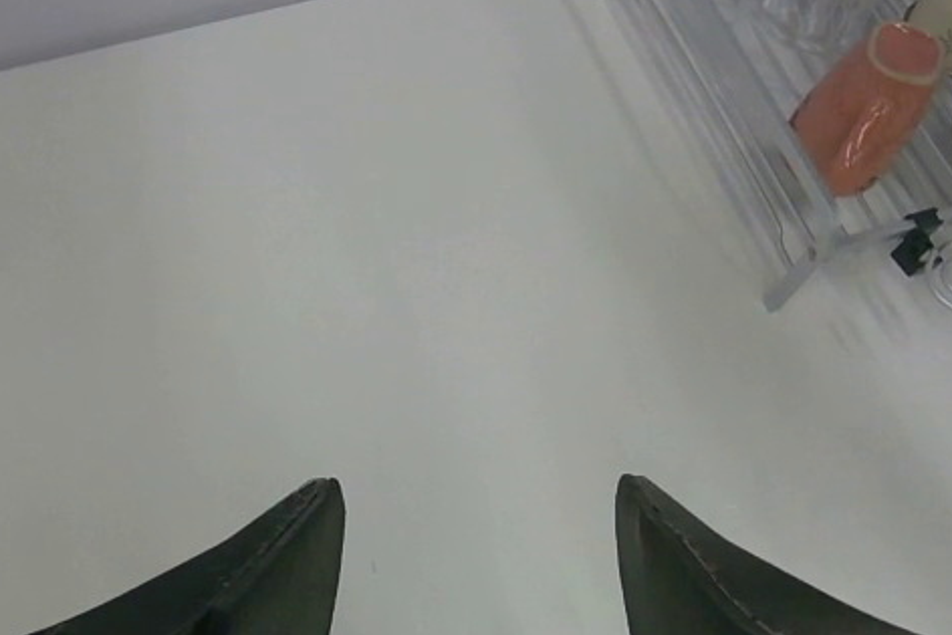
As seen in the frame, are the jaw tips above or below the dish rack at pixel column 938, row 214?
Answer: Below
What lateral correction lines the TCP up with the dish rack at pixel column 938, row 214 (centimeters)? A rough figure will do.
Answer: Right by 27 centimeters
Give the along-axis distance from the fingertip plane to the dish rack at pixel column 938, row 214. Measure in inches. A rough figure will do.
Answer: 12 inches
